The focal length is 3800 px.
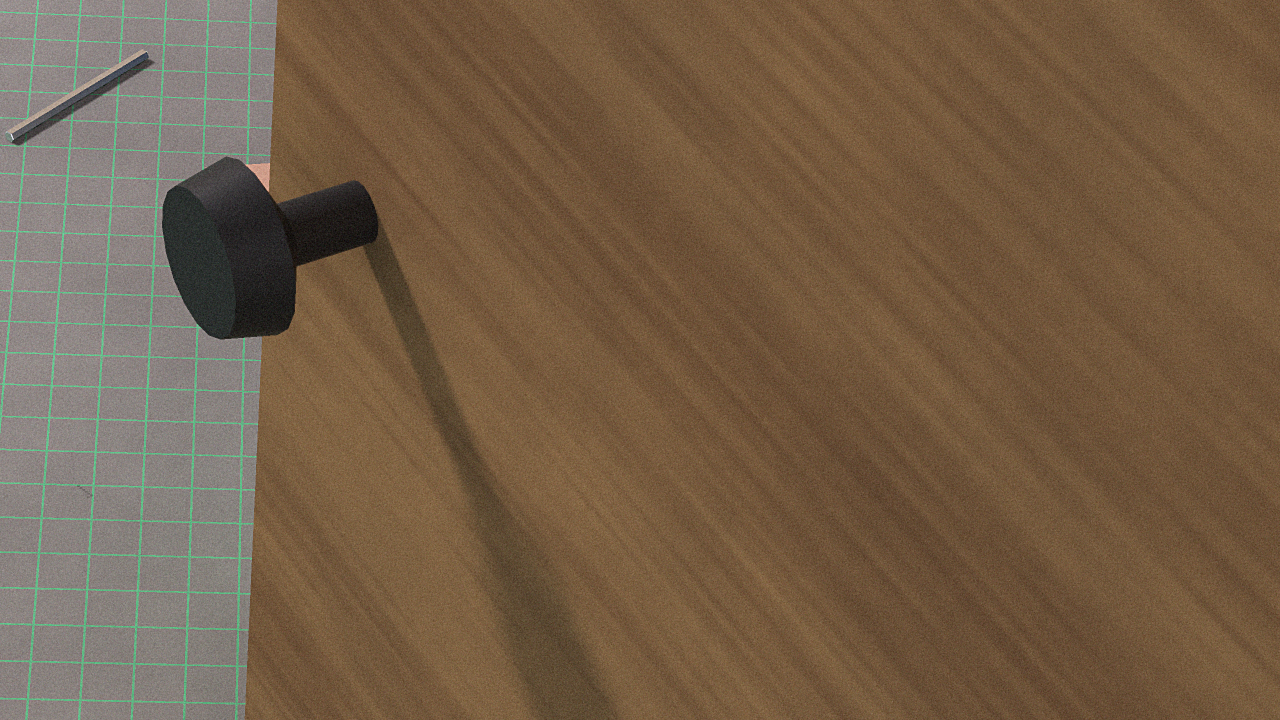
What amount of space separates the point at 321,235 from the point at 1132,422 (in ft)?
0.607

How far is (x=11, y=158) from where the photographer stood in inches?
41.86

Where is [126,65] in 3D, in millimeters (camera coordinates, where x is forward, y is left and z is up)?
(1095, 148, 85)

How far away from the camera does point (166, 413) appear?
3.254 feet

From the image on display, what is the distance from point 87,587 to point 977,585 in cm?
51.5

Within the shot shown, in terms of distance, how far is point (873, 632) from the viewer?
1.588 feet

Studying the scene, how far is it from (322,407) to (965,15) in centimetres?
21.6

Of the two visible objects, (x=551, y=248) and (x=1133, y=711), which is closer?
(x=1133, y=711)

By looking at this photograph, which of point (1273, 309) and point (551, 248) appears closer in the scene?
point (1273, 309)

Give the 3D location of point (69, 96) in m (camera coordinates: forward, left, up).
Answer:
(1.082, 0.162, 0.075)

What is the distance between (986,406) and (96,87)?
0.677 m

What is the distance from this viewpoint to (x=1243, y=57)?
38.5 cm

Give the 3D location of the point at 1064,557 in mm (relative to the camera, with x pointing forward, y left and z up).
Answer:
(441, -49, -23)

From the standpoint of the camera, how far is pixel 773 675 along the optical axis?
0.511 m

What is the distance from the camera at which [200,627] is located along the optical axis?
93.6 centimetres

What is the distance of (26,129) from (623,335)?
0.580 metres

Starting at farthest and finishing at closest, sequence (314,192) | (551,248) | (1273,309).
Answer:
(314,192) > (551,248) > (1273,309)

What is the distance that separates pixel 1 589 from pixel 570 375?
432 mm

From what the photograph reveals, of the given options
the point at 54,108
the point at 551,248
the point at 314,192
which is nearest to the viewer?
the point at 551,248

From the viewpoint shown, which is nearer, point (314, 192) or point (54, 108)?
point (314, 192)

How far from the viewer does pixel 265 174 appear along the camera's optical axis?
1042 mm

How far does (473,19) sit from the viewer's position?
53.0cm

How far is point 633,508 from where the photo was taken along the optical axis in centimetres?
53.2
